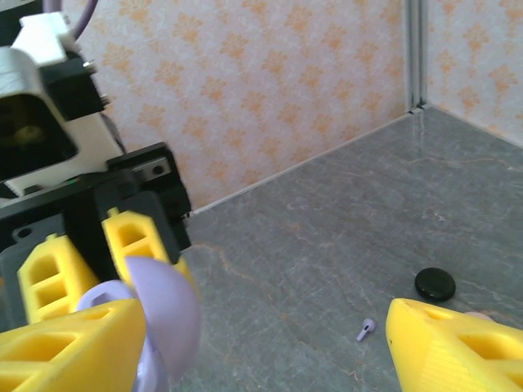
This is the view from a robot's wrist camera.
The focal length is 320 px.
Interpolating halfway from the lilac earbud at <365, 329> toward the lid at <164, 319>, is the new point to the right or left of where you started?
left

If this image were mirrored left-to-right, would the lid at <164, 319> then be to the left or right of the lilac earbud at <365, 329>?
right

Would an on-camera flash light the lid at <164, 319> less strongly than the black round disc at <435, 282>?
no

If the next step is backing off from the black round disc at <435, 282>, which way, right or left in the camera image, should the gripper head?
left

